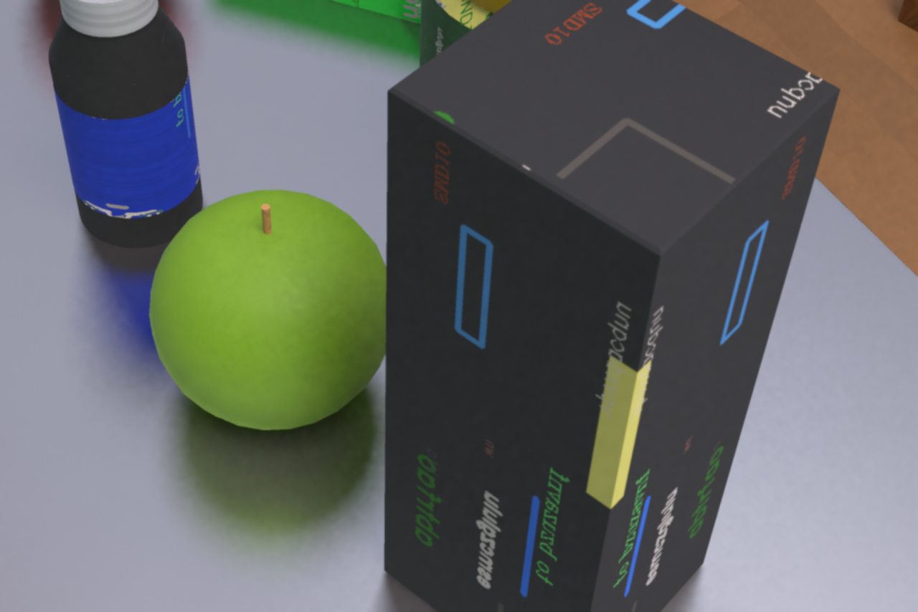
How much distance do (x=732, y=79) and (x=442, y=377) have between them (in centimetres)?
10.1

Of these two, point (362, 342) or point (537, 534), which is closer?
point (537, 534)

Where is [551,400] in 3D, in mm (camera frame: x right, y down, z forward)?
(21, 21, 356)

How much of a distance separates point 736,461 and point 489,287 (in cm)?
18.4

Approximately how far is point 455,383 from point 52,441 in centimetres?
17.4

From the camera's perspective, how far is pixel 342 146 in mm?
591

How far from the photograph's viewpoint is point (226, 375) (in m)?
0.461

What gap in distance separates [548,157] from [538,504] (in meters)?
0.105

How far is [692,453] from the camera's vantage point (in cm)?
39.8

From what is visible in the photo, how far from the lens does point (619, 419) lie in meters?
0.342

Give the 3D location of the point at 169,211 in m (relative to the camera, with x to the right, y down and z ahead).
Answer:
(-0.100, -0.033, 0.545)

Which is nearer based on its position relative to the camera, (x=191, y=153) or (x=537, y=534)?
(x=537, y=534)

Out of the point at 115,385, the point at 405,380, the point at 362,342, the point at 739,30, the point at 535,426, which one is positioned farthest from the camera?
the point at 739,30

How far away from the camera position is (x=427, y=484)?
0.420m

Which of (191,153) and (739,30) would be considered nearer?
(191,153)

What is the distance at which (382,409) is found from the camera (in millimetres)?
510

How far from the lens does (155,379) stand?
1.689 ft

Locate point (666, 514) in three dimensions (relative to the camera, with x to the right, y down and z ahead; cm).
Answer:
(5.4, 5.4, 40.9)

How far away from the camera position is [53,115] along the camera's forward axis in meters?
0.596

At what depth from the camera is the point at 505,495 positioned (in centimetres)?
39.5

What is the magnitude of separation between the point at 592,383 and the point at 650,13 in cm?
8.2

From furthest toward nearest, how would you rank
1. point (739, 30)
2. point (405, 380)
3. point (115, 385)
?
point (739, 30), point (115, 385), point (405, 380)

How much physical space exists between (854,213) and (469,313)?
0.264 meters
